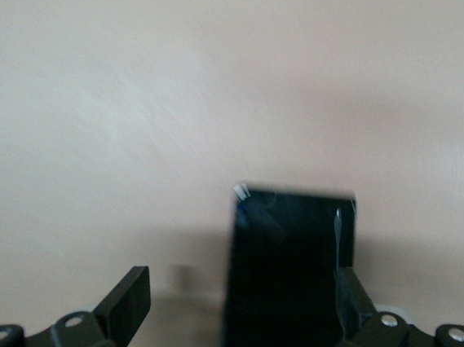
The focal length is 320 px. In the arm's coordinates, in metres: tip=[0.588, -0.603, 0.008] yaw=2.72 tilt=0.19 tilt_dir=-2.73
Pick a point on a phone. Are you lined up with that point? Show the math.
Phone: pixel (289, 274)
Spot straight below the gripper: (243, 274)
Gap right in the image ≈ 0.022 m
Gap up in the image ≈ 0.002 m
Image right, in the arm's axes = (cos(yaw), sin(yaw)) = (cos(2.72), sin(2.72)) = (-0.912, 0.409)
Image up, in the arm's axes = (-sin(yaw), cos(yaw)) = (-0.409, -0.912)
Move = gap right × image right + gap up × image up = 0.022 × (-0.912, 0.409) + 0.002 × (-0.409, -0.912) = (-0.021, 0.007) m
Goal = tip + move = (0.588, -0.603) + (-0.021, 0.007) = (0.567, -0.596) m
Length of the move = √((-0.021)² + 0.007²) = 0.022 m
Lined up (within 0.02 m)? 0.022 ≥ 0.02, so no
